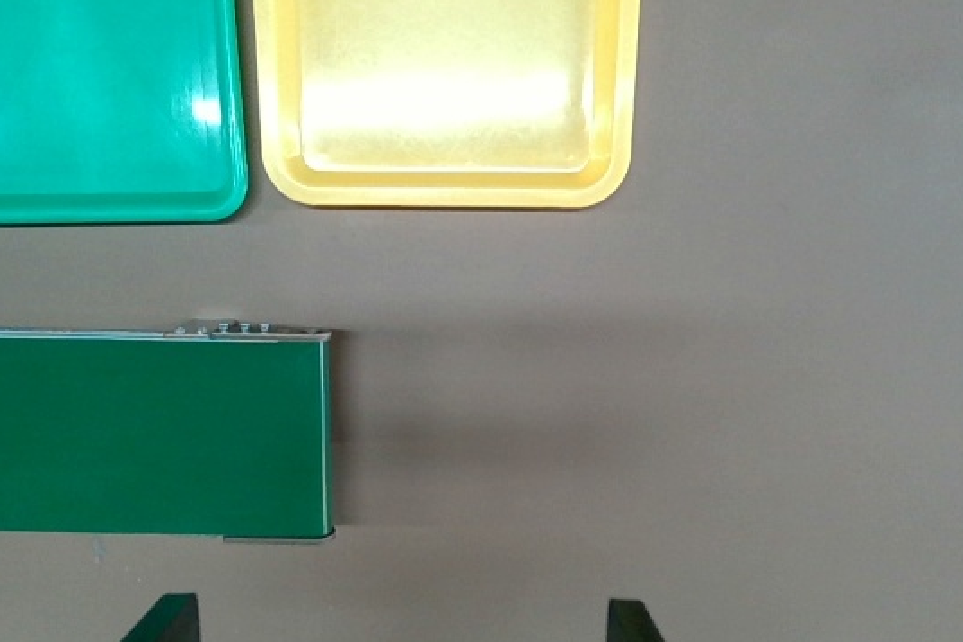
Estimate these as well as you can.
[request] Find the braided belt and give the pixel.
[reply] No braided belt in view, so I can't say.
[request] At which pixel can you see a yellow tray, and how far away, in cm?
[reply] (442, 54), 50.8 cm
[request] what's the forward distance to the dark-green conveyor belt @ (90, 432) from the fingertips along the gripper's axis
[reply] Looks like 33.7 cm.
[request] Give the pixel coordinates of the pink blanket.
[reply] I don't see the pink blanket anywhere in the frame.
